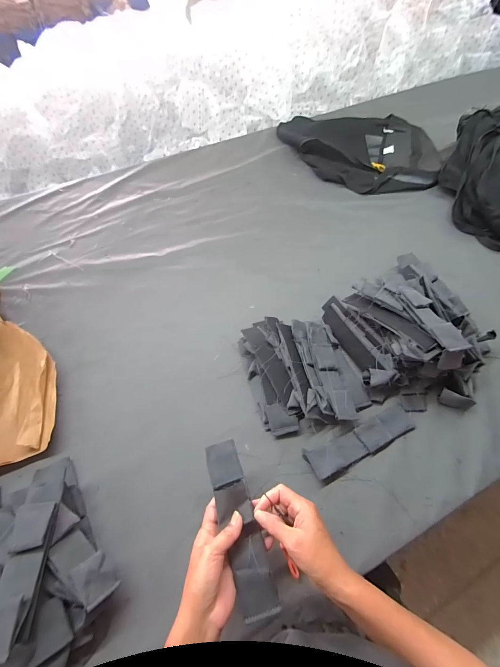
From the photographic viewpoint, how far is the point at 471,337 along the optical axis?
555 millimetres

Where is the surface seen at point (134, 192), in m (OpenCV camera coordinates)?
(-0.365, -0.446, 0.967)

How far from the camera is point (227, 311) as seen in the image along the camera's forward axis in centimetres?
68.2

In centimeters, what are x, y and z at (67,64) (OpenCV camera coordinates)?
(-92.8, -136.3, 155.2)

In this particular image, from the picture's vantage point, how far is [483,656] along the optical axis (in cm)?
94.9

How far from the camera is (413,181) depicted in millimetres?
943

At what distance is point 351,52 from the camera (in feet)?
4.83

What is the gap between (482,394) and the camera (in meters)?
0.56

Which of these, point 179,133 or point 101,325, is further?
point 179,133

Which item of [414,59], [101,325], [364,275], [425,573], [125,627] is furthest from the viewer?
[414,59]

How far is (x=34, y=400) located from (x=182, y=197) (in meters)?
0.69

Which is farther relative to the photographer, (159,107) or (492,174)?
(159,107)

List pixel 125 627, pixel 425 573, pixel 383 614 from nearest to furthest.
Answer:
pixel 383 614, pixel 125 627, pixel 425 573

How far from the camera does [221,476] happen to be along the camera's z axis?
0.42 metres

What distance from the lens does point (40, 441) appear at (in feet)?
1.73

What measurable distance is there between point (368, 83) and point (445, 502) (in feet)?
5.34

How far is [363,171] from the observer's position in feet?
3.18

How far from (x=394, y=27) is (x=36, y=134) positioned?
1703mm

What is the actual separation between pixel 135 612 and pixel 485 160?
123.6 centimetres

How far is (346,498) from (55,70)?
7.431 feet

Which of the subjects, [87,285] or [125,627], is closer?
[125,627]

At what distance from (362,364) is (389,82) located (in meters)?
1.47

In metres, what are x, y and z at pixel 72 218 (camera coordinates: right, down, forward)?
(-0.522, -0.336, 0.898)
